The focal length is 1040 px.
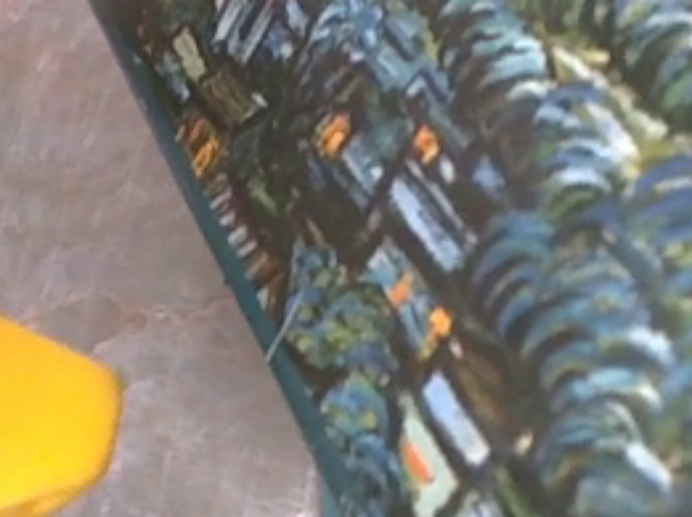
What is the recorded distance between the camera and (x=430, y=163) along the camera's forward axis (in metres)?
0.063

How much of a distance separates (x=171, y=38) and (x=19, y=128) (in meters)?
0.280

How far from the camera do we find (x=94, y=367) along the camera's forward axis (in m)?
0.145

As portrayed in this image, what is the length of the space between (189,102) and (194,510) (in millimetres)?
133

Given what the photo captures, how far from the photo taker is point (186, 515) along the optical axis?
211mm

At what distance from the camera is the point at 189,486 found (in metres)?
0.214

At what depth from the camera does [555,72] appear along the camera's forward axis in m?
0.056

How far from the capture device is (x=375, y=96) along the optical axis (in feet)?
0.230

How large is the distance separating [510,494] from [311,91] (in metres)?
0.038

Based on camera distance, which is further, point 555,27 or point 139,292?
point 139,292

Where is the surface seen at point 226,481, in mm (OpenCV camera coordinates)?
(-23, 44, 204)

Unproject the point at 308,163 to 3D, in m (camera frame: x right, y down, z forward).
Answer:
(-0.003, -0.007, 0.075)

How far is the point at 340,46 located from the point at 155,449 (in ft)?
0.553

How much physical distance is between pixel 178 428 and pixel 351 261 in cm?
16.4

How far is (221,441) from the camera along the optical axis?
0.209 meters

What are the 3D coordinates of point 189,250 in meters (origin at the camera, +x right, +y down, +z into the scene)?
(-0.036, -0.002, 0.244)

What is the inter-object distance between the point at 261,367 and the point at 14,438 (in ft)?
0.229

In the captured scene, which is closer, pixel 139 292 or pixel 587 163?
pixel 587 163

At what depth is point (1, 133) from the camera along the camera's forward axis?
0.379 m

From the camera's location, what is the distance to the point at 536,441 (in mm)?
48
